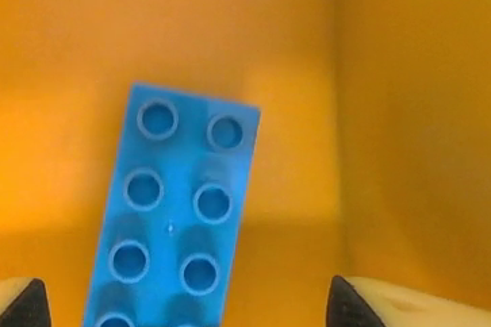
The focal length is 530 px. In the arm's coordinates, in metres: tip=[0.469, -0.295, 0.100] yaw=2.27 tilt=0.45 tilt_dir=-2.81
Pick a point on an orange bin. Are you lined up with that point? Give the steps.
Orange bin: at (395, 170)
Spot straight below the gripper: (164, 250)
Gap right in the picture ≈ 0.054 m
Gap up in the picture ≈ 0.017 m
Picture right, in the arm's axes = (cos(yaw), sin(yaw)) = (cos(2.27), sin(2.27)) = (-0.644, 0.765)
Picture up, in the arm's axes = (-sin(yaw), cos(yaw)) = (-0.765, -0.644)
Move = gap right × picture right + gap up × picture up = 0.054 × (-0.644, 0.765) + 0.017 × (-0.765, -0.644) = (-0.048, 0.030) m
Target = tip + move = (0.469, -0.295) + (-0.048, 0.030) = (0.421, -0.265) m
Length of the move = √((-0.048)² + 0.030²) = 0.057 m
Lined up (within 0.02 m)? 0.057 ≥ 0.02, so no
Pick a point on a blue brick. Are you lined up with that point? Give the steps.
Blue brick: at (184, 154)
Spot straight below the gripper: (164, 250)
Gap right in the picture ≈ 0.004 m
Gap up in the picture ≈ 0.023 m
Picture right, in the arm's axes = (cos(yaw), sin(yaw)) = (cos(2.27), sin(2.27)) = (-0.644, 0.765)
Picture up, in the arm's axes = (-sin(yaw), cos(yaw)) = (-0.765, -0.644)
Move = gap right × picture right + gap up × picture up = 0.004 × (-0.644, 0.765) + 0.023 × (-0.765, -0.644) = (-0.020, -0.012) m
Target = tip + move = (0.469, -0.295) + (-0.020, -0.012) = (0.449, -0.307) m
Length of the move = √((-0.020)² + (-0.012)²) = 0.023 m
Lined up (within 0.02 m)? 0.023 ≥ 0.02, so no
